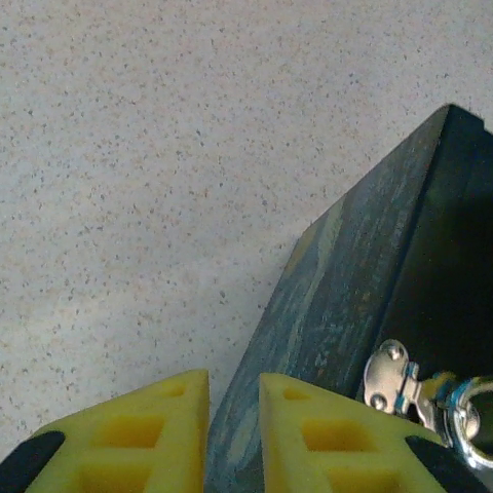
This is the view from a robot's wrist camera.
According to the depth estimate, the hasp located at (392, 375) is 12.0 cm from the camera.
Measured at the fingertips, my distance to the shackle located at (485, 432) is 8.3 cm.
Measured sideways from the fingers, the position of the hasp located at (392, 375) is 4.8 cm to the right.
